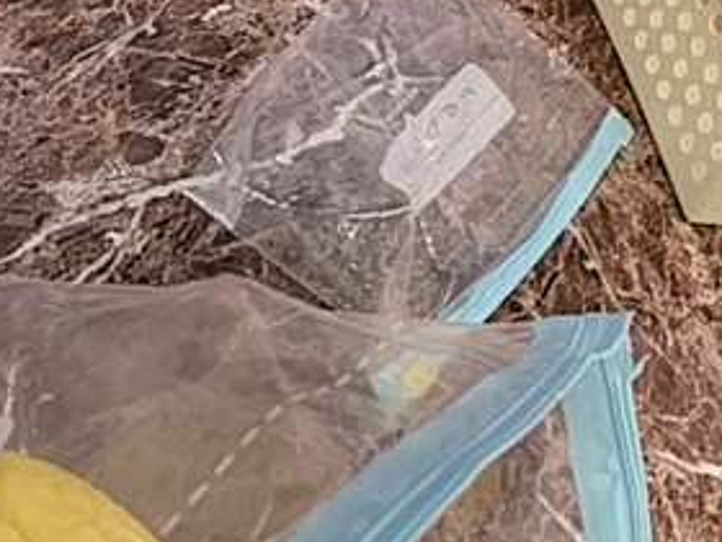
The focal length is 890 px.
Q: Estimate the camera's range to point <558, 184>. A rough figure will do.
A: 366 mm
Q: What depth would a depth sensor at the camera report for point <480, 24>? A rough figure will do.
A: 375 mm
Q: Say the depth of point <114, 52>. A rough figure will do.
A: 332 mm
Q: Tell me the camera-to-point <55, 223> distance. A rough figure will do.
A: 289 mm
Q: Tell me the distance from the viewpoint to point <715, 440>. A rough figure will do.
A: 339 mm
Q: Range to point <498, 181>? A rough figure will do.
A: 354 mm
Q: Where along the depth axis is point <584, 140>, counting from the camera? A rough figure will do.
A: 383 mm
